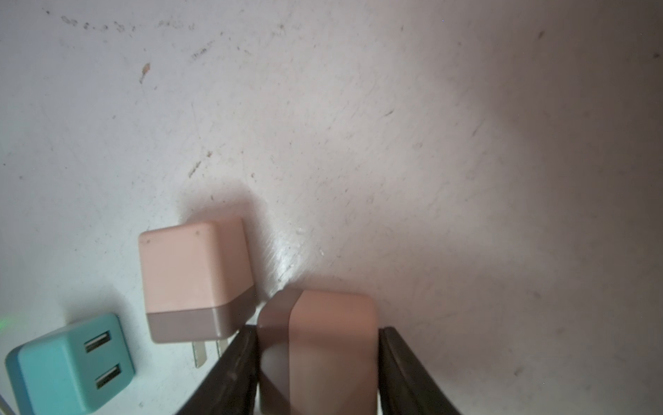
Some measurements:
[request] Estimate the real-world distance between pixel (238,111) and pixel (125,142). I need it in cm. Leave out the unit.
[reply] 6.8
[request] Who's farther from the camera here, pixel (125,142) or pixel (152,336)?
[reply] pixel (125,142)
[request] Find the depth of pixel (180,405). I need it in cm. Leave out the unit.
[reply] 12.8
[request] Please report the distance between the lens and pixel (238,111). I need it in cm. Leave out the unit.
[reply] 11.0
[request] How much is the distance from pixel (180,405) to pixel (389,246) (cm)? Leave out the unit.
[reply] 14.2
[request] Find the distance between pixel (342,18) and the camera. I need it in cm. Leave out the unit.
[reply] 10.1
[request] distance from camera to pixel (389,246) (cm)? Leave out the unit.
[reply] 10.3
